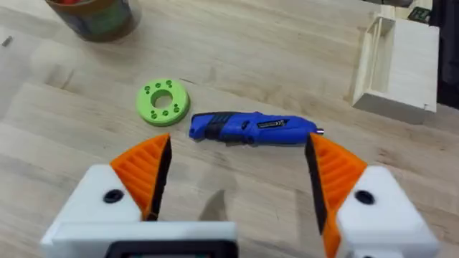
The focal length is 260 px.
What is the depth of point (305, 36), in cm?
53.8
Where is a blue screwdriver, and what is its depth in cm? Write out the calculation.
Pixel: (250, 129)
Edge pixels: (256, 112), (256, 145)
Size in the image = 145 - 112 = 33 px
Real size: about 5.4 cm
Depth = focal length * real size / size in the image = 260 * 5.4 / 33 = 42.5 cm
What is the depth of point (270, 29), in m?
0.545
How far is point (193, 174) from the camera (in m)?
0.424
